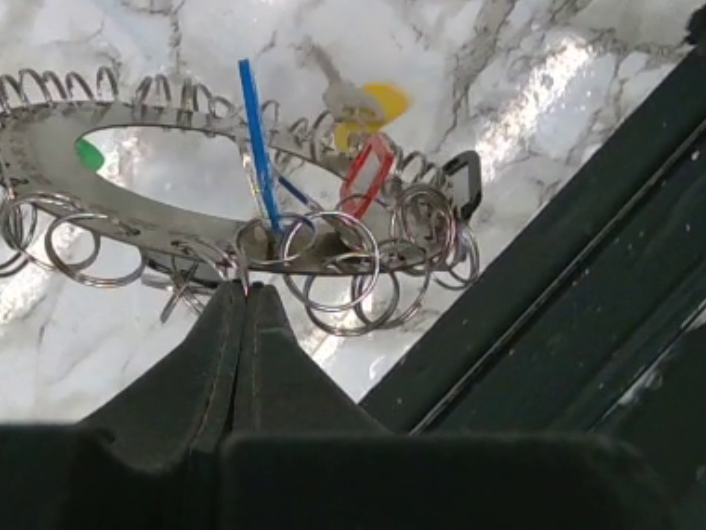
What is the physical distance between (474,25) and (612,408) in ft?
0.693

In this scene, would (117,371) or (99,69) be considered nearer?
(99,69)

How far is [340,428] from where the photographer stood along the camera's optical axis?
0.264 feet

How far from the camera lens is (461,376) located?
1.296ft

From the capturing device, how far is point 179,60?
34.5 centimetres

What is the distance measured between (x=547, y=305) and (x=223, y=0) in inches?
8.94

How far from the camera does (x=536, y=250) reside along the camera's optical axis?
0.387 metres

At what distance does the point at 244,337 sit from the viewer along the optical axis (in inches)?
4.38

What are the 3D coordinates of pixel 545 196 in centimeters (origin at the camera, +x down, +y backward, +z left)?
(-3.6, -38.1, -9.7)

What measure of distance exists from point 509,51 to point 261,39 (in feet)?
0.409

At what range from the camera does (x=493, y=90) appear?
0.368 metres

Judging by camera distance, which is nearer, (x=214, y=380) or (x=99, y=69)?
(x=214, y=380)

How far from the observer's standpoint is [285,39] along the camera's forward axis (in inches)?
13.80

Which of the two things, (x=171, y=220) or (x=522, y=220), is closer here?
(x=171, y=220)

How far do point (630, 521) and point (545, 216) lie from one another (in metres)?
0.362

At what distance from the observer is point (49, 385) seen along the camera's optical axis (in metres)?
0.364

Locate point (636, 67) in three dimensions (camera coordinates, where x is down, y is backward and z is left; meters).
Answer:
(-0.100, -0.376, -0.143)

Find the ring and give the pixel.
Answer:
(15, 157)
